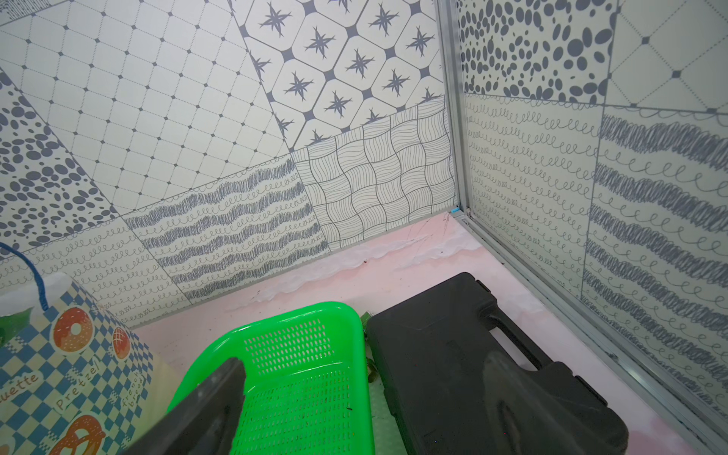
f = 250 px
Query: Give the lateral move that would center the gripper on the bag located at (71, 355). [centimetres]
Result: About 30.9 centimeters left, I think.
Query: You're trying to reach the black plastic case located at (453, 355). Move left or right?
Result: Confirmed: right.
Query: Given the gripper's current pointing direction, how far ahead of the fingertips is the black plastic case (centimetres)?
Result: Close to 14.8 centimeters.
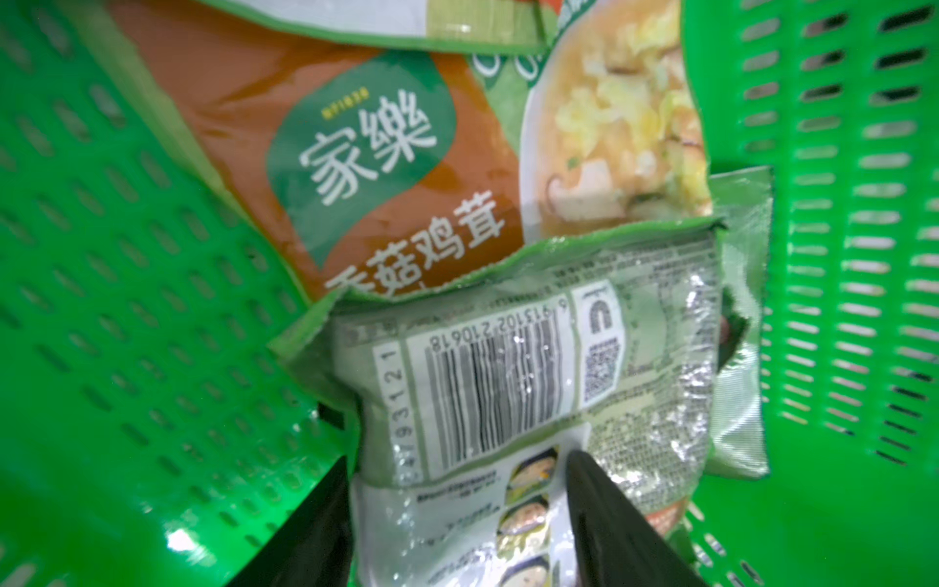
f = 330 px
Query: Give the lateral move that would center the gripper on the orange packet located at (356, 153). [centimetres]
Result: About 2.3 centimeters left, I think.
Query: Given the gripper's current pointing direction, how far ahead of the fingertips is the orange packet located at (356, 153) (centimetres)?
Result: Close to 1.2 centimeters.
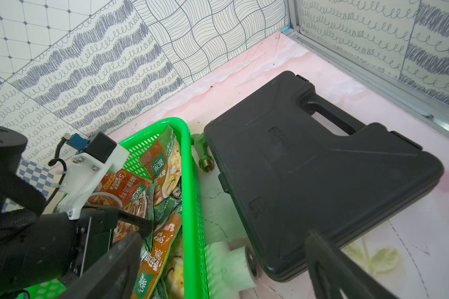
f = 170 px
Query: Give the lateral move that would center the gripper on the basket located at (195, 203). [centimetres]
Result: About 3.0 centimeters left, I think.
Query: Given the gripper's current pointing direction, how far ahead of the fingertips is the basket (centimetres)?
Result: Close to 8.6 centimeters.
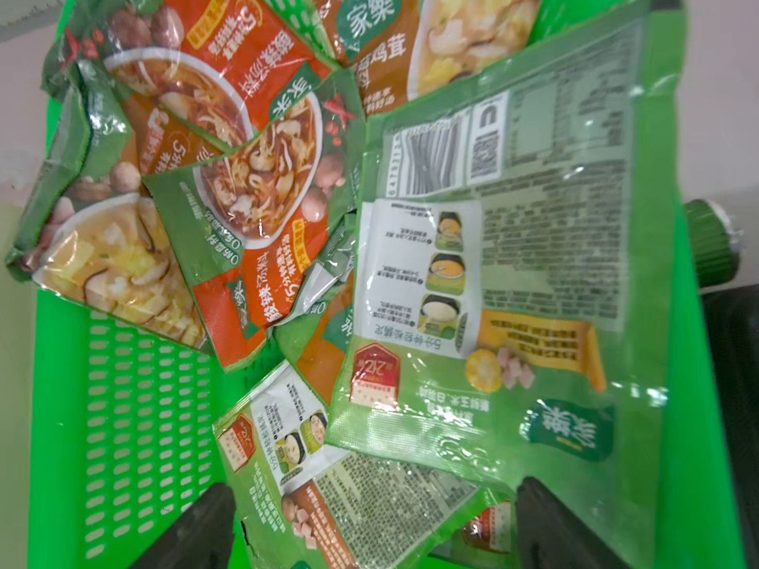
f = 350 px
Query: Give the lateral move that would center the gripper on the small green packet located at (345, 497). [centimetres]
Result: About 1.3 centimeters left, I think.
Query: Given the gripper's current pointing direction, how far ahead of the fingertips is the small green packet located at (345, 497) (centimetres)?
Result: Close to 4.6 centimeters.
